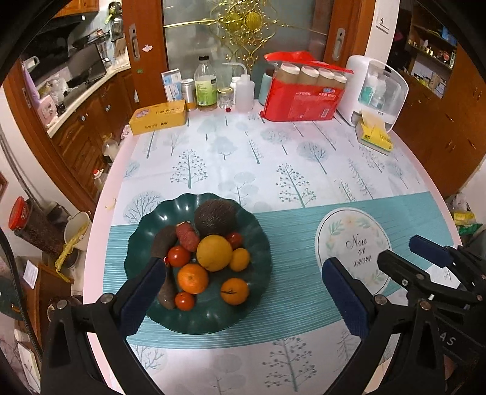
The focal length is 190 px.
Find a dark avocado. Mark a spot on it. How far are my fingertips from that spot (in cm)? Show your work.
Where the fingertips would meet: pixel (241, 254), depth ≈ 13.1 cm
Dark avocado: pixel (215, 216), depth ≈ 28.1 cm
Ahead = object depth - fingertip depth = 28.1 - 13.1 = 15.0 cm
Right of the fingertips ≈ -4.0 cm
Down from the fingertips ≈ -1.9 cm
Straight-line distance = √(ahead² + right² + down²) = √(15.0² + (-4.0)² + (-1.9)²) = 15.6 cm
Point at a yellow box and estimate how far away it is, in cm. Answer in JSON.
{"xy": [158, 117], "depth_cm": 47.6}
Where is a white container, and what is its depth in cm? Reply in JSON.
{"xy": [379, 89], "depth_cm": 47.5}
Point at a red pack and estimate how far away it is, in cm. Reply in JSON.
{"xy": [304, 91], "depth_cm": 44.5}
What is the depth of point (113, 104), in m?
1.328
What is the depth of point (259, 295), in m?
0.245
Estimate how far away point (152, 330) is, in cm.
22.1
